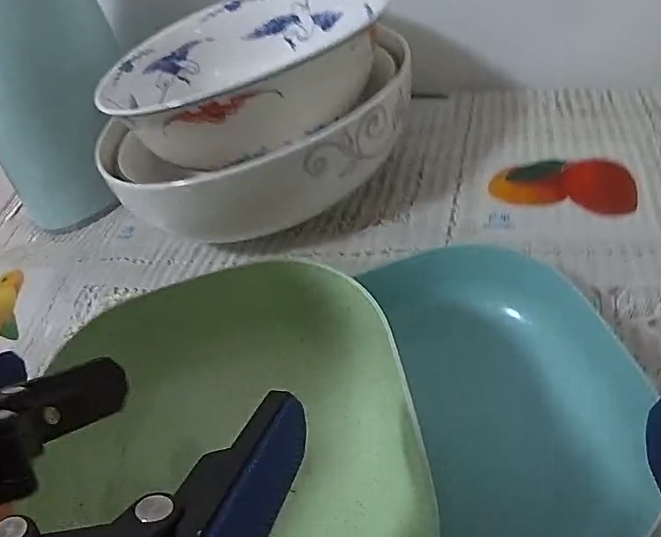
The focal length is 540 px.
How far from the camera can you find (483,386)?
0.195 meters

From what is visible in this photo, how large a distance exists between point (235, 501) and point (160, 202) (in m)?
0.199

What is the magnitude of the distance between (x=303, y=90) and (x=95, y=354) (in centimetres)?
14.7

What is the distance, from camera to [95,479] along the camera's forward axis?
17.9 centimetres

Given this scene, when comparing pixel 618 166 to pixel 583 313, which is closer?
pixel 583 313

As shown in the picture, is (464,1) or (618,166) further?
(464,1)

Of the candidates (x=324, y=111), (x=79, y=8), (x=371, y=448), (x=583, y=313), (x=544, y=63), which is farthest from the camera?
(x=544, y=63)

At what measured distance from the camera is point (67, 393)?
154mm

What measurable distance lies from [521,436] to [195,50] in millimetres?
322

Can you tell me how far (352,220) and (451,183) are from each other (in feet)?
0.195

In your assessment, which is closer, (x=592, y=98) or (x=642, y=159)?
(x=642, y=159)

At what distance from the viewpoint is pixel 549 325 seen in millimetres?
194

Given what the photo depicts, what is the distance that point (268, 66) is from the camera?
14.52 inches

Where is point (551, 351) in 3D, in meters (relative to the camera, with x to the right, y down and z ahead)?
(0.082, 0.032, 0.191)

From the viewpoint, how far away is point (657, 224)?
23.7cm

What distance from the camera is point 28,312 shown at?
32.3 centimetres

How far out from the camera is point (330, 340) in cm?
17.4

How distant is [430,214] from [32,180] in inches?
11.62

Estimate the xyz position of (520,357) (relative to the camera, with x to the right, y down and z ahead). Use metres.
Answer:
(0.072, 0.035, 0.196)

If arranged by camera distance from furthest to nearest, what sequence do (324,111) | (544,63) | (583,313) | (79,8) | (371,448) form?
(544,63)
(79,8)
(324,111)
(583,313)
(371,448)

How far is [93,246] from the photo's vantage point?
35.8cm

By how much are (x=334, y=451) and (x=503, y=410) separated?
0.224 ft

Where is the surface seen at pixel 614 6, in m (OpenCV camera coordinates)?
(0.189, -0.187, 0.310)
